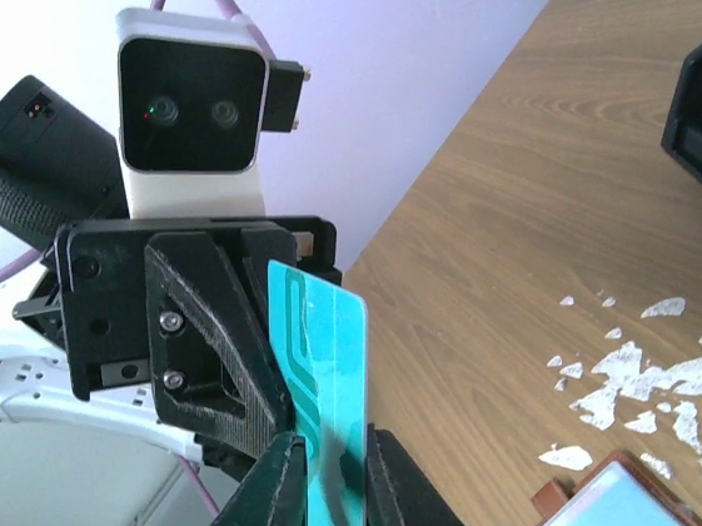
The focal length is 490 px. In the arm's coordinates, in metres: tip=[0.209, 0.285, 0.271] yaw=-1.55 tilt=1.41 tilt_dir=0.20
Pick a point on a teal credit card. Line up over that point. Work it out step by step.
Teal credit card: at (318, 318)
Spot straight below the gripper: (334, 457)
Error right in the picture ≈ 0.014 m (as if seen from straight overhead; perspective puts the point's pixel left of the landing spot)
Error up in the picture ≈ 0.017 m
Picture right, in the arm's axes = (cos(yaw), sin(yaw)) = (cos(-1.55), sin(-1.55)) = (0.021, -1.000)
Picture up, in the arm's axes = (-sin(yaw), cos(yaw)) = (1.000, 0.021)
Move = error right × picture right + error up × picture up = 0.014 × (0.021, -1.000) + 0.017 × (1.000, 0.021) = (0.017, -0.014) m
New position = tip + move = (0.209, 0.285) + (0.017, -0.014) = (0.226, 0.271) m
Length of the move = √(0.017² + (-0.014)²) = 0.022 m
Already lined up (within 0.02 m)? 0.022 ≥ 0.02, so no
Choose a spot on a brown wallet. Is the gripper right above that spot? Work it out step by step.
Brown wallet: at (548, 500)
Spot straight below the gripper: (334, 457)
Error right in the picture ≈ -0.075 m (as if seen from straight overhead; perspective puts the point's pixel right of the landing spot)
Error up in the picture ≈ 0.101 m (as if seen from straight overhead; perspective puts the point's pixel below the landing spot)
Picture right, in the arm's axes = (cos(yaw), sin(yaw)) = (cos(-1.55), sin(-1.55)) = (0.021, -1.000)
Picture up, in the arm's axes = (-sin(yaw), cos(yaw)) = (1.000, 0.021)
Move = error right × picture right + error up × picture up = -0.075 × (0.021, -1.000) + 0.101 × (1.000, 0.021) = (0.099, 0.077) m
New position = tip + move = (0.209, 0.285) + (0.099, 0.077) = (0.308, 0.362) m
Length of the move = √(0.099² + 0.077²) = 0.125 m
Lined up (within 0.02 m)? 0.125 ≥ 0.02, so no
